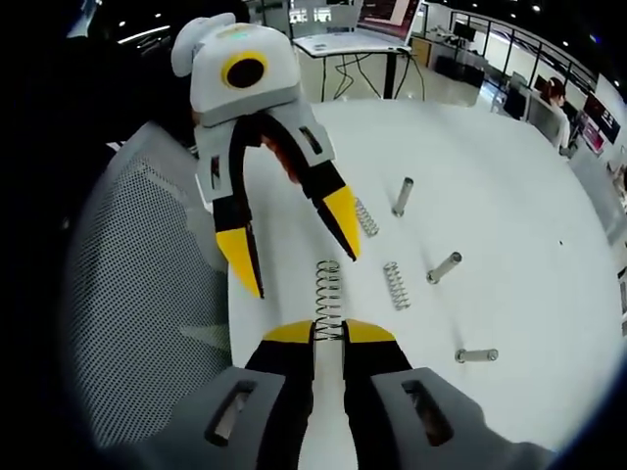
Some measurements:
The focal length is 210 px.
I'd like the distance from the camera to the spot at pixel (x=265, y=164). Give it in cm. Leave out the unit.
32.5
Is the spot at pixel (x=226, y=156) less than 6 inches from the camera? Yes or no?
Yes.
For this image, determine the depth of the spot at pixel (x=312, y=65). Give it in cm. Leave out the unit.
69.8
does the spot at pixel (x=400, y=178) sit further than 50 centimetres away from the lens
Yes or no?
No.
